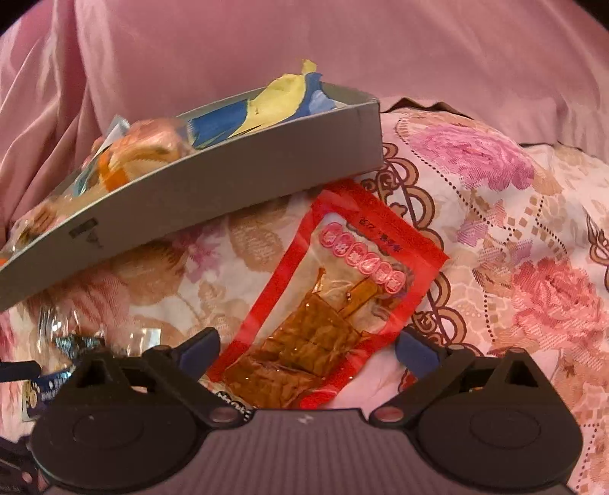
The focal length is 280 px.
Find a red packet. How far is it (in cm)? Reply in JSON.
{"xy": [356, 270], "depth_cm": 14.2}
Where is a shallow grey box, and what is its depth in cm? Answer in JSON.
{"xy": [297, 155], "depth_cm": 12.2}
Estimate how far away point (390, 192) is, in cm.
14.7
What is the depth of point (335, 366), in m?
0.135
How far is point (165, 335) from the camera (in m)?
0.162
